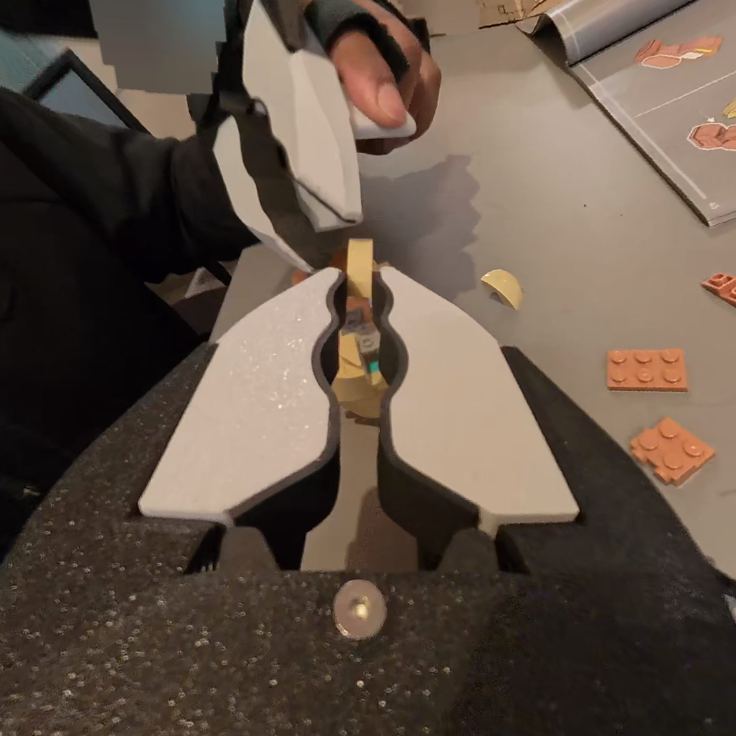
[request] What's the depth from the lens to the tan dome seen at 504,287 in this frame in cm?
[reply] Approx. 20.8cm.
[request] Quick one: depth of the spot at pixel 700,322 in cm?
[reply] Approx. 16.6cm.
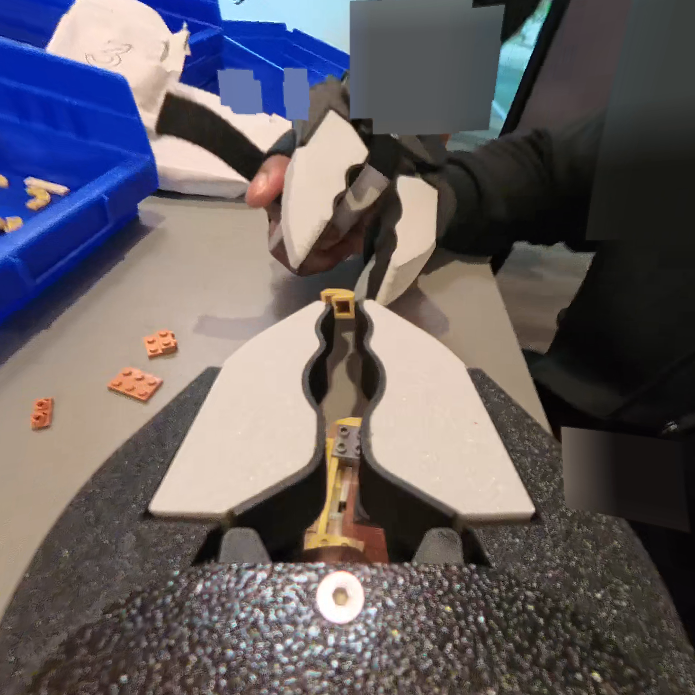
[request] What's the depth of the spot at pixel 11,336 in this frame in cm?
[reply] Approx. 22.8cm.
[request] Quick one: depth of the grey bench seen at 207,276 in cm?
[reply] Approx. 29.4cm.
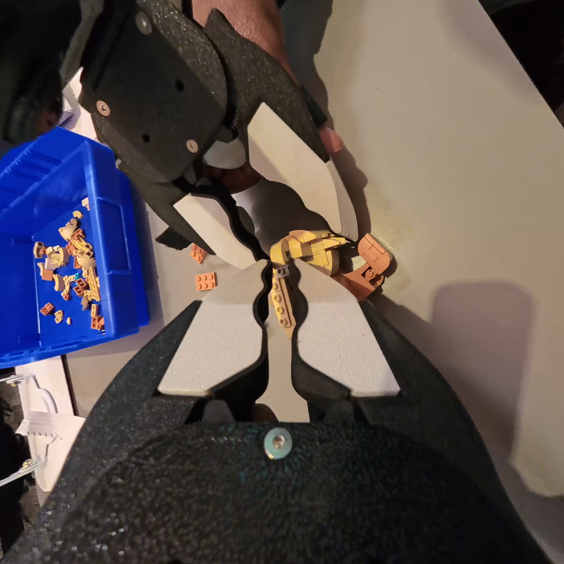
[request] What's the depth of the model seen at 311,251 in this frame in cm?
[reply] Approx. 14.8cm.
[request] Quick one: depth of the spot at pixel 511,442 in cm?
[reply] Approx. 14.0cm.
